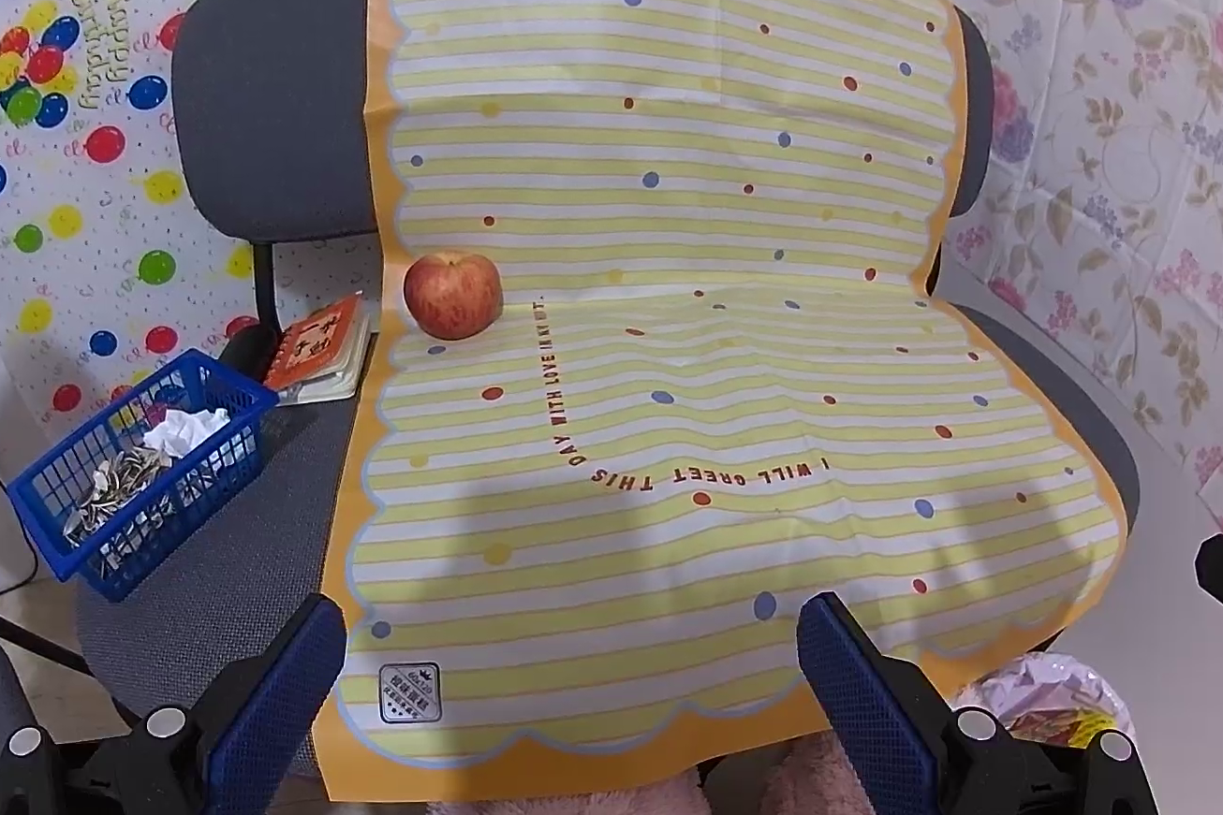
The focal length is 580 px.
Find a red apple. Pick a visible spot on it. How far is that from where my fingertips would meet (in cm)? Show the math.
Where the fingertips would meet: pixel (566, 592), depth ~ 13.1 cm
Red apple: pixel (450, 292), depth ~ 42.3 cm
Forward = object depth - fingertip depth = 42.3 - 13.1 = 29.2 cm
Right of the fingertips ~ -8.8 cm
Down from the fingertips ~ -14.9 cm
Total distance = sqrt(forward**2 + right**2 + down**2) = sqrt(29.2**2 + (-8.8)**2 + (-14.9)**2) = 33.9 cm
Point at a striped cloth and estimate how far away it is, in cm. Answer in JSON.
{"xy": [721, 410], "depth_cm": 37.4}
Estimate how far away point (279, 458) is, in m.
0.36
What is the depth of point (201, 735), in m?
0.06
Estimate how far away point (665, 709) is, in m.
0.24
